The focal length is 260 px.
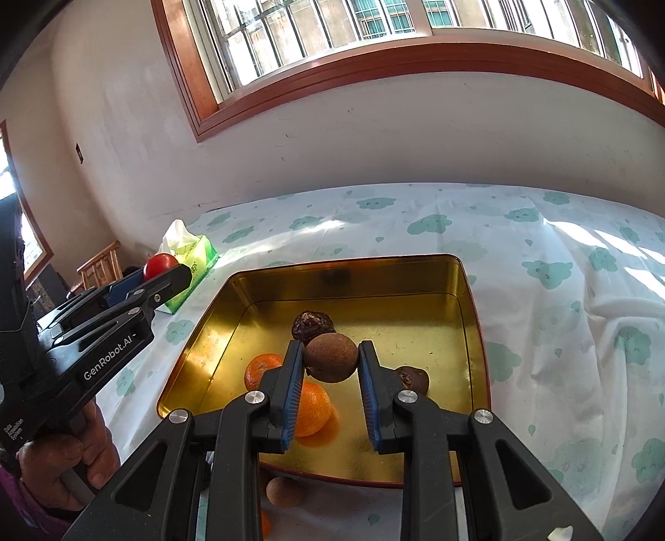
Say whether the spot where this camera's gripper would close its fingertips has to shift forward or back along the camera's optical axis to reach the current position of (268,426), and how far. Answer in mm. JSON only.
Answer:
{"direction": "back", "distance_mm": 59}

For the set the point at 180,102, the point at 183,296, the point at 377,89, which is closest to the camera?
the point at 183,296

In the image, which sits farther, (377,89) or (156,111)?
(156,111)

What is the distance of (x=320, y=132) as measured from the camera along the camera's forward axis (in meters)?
0.560

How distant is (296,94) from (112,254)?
41.74 inches

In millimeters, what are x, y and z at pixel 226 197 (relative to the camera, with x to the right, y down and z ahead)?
(-385, -319, 853)

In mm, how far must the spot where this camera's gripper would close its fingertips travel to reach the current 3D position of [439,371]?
103

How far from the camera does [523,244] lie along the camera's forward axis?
25.0 cm

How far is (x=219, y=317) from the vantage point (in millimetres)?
248

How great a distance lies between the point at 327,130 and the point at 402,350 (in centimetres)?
55.7

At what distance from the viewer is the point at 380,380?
88 millimetres

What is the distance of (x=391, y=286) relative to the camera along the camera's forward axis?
241 mm

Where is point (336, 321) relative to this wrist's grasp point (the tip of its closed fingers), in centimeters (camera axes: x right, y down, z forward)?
(0.4, 0.0, 11.9)

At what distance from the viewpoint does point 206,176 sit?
823 millimetres

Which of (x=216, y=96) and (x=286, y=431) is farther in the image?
(x=216, y=96)

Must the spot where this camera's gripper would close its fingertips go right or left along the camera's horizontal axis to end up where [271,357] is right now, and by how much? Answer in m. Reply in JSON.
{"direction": "left", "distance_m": 0.049}

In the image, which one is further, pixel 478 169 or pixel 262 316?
pixel 478 169

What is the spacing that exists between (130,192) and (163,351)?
4.984 feet

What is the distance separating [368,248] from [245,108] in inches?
23.03

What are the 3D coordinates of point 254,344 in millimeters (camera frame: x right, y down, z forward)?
(-79, 63, 252)

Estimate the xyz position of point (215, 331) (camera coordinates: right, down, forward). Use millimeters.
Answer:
(-118, 50, 241)

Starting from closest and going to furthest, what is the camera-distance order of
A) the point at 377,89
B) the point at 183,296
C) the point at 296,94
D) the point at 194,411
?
the point at 194,411 → the point at 183,296 → the point at 377,89 → the point at 296,94

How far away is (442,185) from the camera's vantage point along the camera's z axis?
415mm

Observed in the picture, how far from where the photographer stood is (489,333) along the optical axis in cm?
18.6

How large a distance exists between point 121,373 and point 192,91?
0.845 meters

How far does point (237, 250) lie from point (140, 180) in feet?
3.858

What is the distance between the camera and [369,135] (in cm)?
51.7
